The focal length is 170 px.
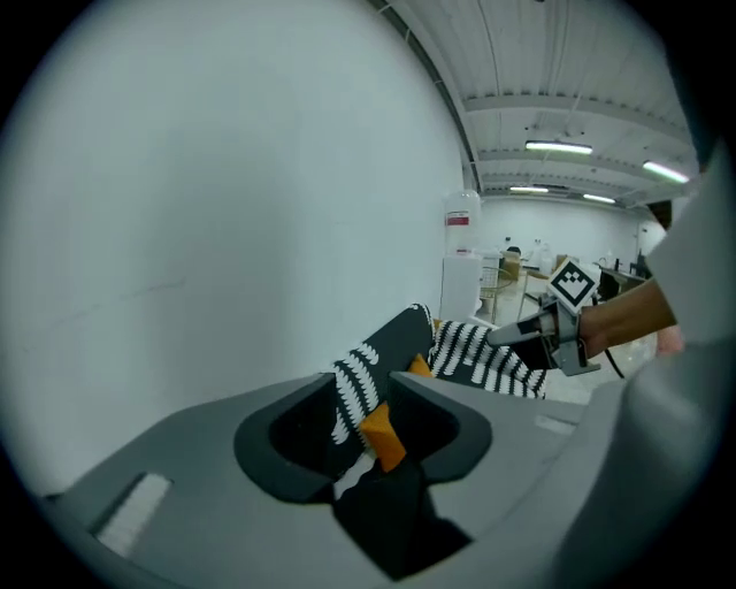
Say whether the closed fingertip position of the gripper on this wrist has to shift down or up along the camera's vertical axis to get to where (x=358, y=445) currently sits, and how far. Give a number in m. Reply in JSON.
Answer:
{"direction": "down", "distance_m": 0.399}

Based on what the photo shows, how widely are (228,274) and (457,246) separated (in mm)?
1388

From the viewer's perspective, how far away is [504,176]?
3.495m

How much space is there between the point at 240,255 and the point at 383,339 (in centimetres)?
50.2

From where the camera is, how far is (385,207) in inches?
23.10

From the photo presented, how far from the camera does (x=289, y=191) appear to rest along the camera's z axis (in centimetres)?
31.1

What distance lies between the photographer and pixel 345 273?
470 mm

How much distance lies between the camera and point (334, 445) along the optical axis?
0.363 meters

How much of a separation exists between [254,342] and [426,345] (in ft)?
2.391

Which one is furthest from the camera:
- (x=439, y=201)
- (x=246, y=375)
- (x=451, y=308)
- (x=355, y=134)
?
(x=451, y=308)

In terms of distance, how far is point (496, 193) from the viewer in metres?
4.750

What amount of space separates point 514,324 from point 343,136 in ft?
1.982

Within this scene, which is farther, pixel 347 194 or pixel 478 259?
pixel 478 259

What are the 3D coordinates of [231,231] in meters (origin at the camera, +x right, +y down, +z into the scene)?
(-0.227, -0.104, 0.241)

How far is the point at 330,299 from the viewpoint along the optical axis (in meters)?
0.436

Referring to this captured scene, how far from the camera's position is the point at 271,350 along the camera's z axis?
321 millimetres

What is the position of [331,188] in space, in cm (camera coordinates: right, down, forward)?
(-8.7, -26.6, 39.5)

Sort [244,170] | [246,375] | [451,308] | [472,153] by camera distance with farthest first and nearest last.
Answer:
[472,153] > [451,308] > [246,375] > [244,170]

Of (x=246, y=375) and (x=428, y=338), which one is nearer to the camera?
(x=246, y=375)

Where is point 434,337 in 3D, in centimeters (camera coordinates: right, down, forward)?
(36.4, 23.8, 88.5)

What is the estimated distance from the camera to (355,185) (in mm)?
459

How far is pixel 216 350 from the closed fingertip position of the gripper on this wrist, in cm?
29.7

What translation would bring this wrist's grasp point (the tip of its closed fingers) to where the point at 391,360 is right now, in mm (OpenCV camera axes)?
(80, 184, 475)

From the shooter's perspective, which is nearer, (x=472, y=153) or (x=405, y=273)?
(x=405, y=273)

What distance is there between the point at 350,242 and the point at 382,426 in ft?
1.672

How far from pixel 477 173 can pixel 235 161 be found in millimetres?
5294

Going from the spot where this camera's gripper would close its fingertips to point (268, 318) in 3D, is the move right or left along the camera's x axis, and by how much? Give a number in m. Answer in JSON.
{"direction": "left", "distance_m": 0.199}
